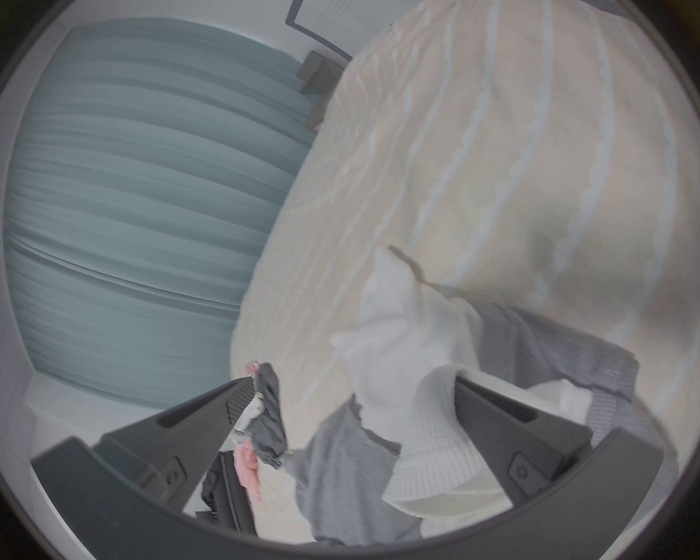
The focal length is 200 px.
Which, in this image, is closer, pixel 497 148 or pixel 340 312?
pixel 497 148

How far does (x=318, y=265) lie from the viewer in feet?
1.488

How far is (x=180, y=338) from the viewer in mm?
1192

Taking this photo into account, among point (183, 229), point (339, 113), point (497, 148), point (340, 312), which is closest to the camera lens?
point (497, 148)

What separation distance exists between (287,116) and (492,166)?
1.383 meters

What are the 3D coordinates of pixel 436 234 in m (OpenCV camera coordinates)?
(0.101, -0.053, 0.217)

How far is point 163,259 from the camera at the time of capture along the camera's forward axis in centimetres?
96.2

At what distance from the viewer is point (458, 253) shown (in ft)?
0.631

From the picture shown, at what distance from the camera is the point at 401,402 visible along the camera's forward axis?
0.590 feet

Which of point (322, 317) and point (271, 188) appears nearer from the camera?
point (322, 317)

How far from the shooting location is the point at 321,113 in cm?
94.9

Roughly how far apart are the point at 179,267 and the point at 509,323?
5.086 feet

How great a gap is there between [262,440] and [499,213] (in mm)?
631

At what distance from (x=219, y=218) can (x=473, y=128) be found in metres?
1.322

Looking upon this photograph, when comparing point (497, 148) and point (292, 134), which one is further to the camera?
point (292, 134)

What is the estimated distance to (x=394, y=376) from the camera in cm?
19.5

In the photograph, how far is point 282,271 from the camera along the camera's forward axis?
0.669 metres

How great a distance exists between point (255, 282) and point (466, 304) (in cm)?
108.2

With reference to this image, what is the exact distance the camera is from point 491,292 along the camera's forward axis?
159 millimetres

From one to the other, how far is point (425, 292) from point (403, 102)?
13.67 inches

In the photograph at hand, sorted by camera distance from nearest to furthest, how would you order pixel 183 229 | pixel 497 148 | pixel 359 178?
pixel 497 148
pixel 359 178
pixel 183 229

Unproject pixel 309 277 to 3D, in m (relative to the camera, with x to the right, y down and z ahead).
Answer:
(-0.098, -0.006, 0.478)

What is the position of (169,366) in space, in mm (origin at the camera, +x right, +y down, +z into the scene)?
(-1554, 752, 1224)
